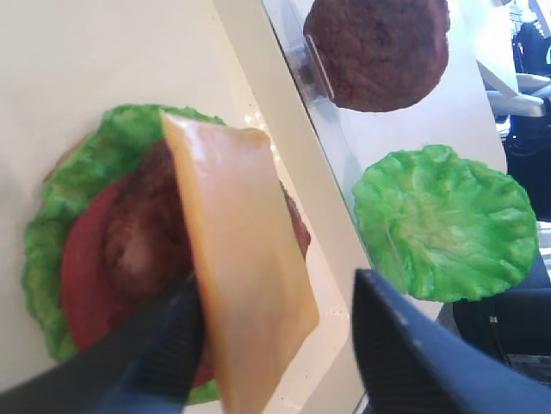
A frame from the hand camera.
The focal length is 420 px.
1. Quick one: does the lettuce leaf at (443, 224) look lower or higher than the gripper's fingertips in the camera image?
higher
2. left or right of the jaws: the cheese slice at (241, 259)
left
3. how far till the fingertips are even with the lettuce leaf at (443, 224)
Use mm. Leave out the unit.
148
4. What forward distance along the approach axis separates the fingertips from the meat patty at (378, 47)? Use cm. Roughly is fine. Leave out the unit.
16
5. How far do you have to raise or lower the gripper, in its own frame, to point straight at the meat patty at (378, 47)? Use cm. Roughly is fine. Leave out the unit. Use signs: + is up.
+6
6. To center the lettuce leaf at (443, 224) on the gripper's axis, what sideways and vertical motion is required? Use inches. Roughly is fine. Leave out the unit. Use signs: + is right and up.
(+4, -2)
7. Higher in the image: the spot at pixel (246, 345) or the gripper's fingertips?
the gripper's fingertips
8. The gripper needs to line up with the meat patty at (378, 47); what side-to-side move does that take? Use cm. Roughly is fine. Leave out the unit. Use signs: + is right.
+6
